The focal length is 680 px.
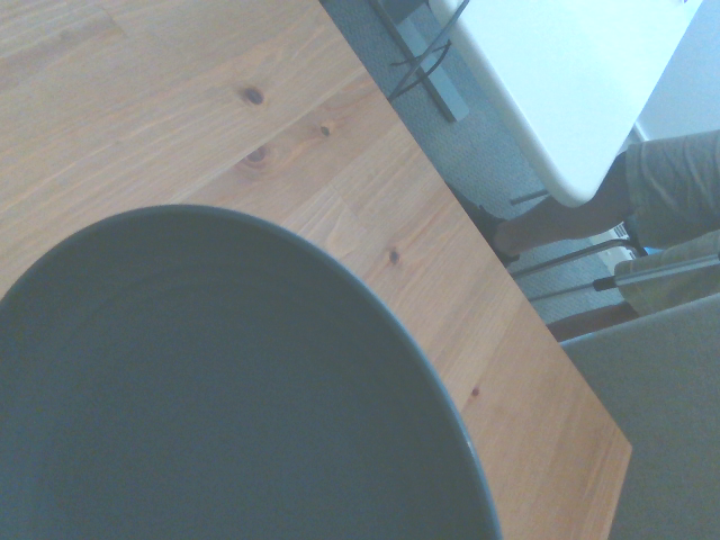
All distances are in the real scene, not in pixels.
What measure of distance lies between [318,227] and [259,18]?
16.2 cm

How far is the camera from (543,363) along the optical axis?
22.93 inches

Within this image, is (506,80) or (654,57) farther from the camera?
(654,57)

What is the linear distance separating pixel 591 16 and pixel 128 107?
0.736 m

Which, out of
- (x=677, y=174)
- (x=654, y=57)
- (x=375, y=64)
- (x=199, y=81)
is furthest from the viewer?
(x=375, y=64)

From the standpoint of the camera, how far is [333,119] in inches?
20.05

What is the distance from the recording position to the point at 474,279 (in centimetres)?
55.8

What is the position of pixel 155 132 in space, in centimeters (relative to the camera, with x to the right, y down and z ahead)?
(-11.7, -8.6, 40.0)

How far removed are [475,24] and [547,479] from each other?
1.455ft

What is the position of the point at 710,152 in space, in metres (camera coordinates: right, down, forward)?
(0.669, -0.239, 1.300)

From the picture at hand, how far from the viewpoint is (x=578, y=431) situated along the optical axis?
1.909 feet

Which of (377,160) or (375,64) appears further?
(375,64)

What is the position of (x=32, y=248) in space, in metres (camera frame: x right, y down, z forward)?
(-0.156, -0.015, 0.331)

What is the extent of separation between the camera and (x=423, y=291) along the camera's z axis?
20.10 inches

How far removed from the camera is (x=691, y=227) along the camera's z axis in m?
1.366

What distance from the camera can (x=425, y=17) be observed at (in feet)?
7.949

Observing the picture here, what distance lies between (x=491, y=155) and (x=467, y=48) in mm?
1820

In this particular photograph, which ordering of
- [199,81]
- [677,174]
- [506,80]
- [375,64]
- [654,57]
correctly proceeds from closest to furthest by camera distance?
[199,81] → [506,80] → [654,57] → [677,174] → [375,64]

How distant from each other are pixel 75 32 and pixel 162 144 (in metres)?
0.077

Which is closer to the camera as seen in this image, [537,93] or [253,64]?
[253,64]

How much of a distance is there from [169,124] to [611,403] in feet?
2.765

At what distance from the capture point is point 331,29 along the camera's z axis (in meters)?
0.545

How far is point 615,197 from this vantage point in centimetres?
151.6
